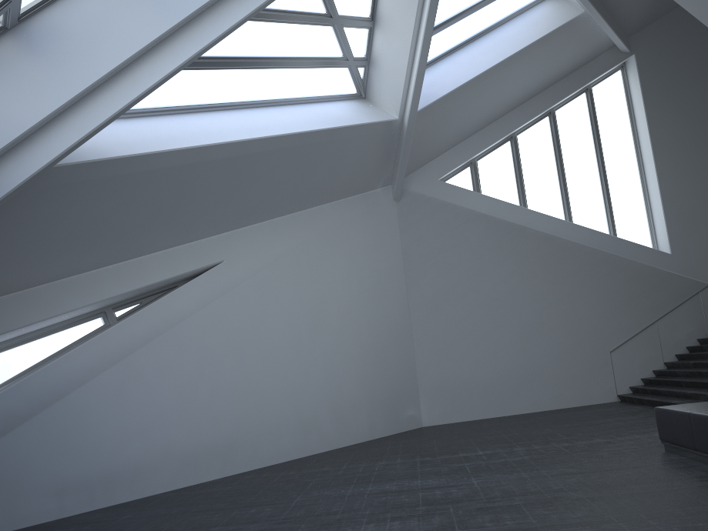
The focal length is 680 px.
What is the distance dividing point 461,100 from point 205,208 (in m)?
7.70

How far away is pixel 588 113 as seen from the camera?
19.4 meters

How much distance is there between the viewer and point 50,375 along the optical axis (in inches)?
363

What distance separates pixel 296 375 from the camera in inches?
513

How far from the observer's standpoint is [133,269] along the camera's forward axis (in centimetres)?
1081

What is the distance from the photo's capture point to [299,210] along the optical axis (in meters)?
14.2

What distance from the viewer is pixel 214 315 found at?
1165 cm

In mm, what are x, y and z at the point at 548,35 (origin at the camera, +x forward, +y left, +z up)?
(16847, -4824, 5732)

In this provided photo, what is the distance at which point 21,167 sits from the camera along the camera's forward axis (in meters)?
7.95

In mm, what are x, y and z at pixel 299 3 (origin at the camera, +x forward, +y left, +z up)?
(12197, 976, 4685)

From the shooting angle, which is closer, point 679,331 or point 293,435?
point 293,435

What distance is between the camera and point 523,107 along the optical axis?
60.3ft

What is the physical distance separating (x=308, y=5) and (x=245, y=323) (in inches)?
231

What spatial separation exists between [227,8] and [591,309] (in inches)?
493

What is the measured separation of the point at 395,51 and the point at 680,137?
9765 millimetres

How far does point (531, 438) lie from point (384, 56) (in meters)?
8.36

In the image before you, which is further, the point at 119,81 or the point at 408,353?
the point at 408,353

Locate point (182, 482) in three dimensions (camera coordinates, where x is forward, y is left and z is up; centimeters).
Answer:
(1051, 262, -333)

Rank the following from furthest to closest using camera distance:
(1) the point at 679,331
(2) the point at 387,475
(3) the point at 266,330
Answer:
(1) the point at 679,331 > (3) the point at 266,330 > (2) the point at 387,475

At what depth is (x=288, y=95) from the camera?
44.3 ft

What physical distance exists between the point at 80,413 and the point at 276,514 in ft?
11.4

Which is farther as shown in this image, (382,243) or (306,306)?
(382,243)

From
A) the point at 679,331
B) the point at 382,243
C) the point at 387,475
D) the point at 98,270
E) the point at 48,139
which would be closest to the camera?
the point at 48,139
